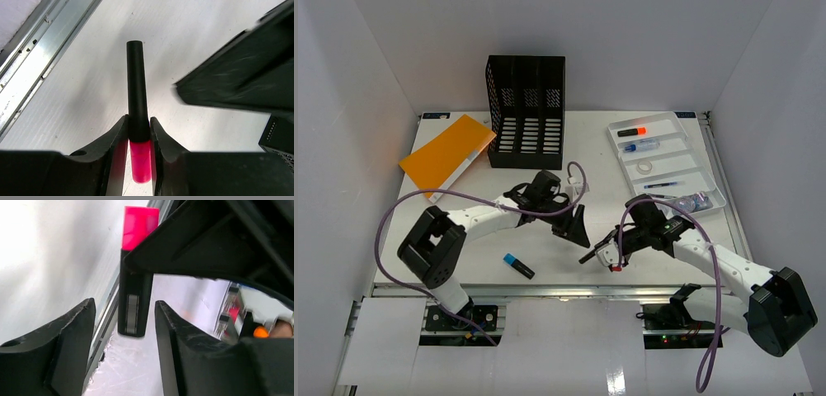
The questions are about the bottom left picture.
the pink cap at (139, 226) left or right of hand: Right
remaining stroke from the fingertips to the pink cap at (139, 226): 45 millimetres
